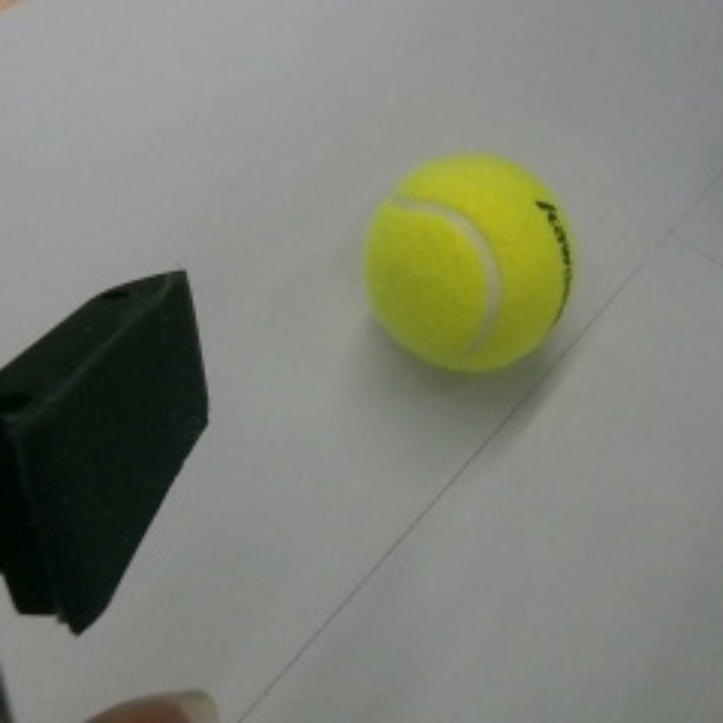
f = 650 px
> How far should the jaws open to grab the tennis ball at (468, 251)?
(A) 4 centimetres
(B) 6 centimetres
B
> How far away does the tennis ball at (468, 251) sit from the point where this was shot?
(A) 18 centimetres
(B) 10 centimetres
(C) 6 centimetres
A
